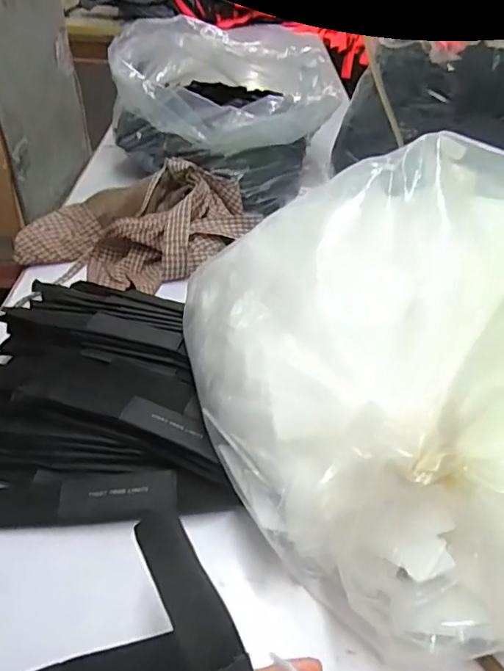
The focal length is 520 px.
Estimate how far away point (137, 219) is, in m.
0.73
